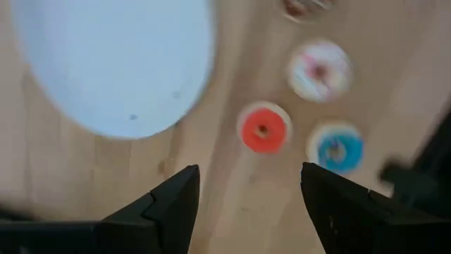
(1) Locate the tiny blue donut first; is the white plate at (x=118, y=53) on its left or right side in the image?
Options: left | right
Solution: left
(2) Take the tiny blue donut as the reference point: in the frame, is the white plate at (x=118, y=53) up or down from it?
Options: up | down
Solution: up
